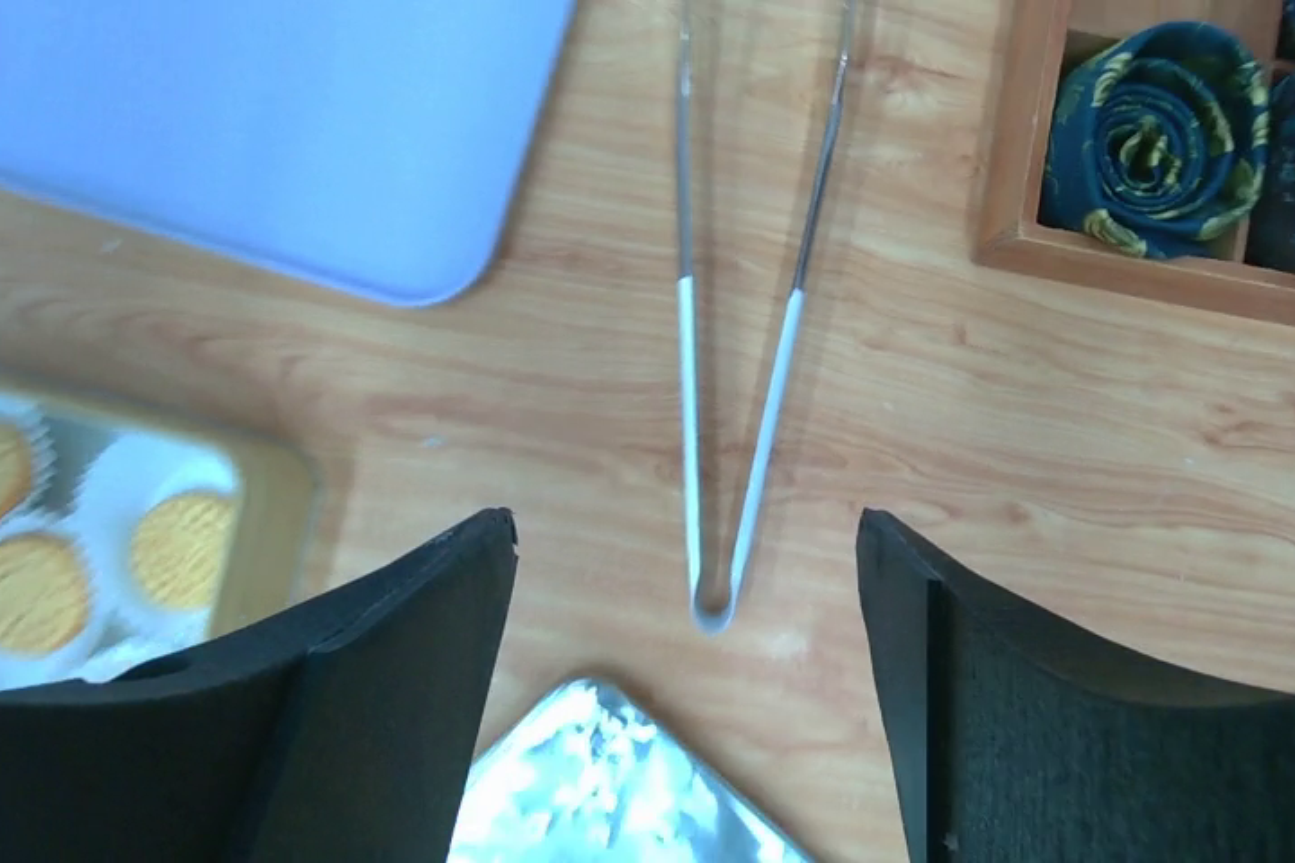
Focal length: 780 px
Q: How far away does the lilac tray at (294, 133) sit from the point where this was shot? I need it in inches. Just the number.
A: 13.2
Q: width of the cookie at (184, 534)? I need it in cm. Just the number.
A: 3.9
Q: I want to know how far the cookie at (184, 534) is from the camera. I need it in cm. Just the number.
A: 31.5
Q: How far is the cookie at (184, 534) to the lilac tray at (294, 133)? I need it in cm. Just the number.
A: 17.7
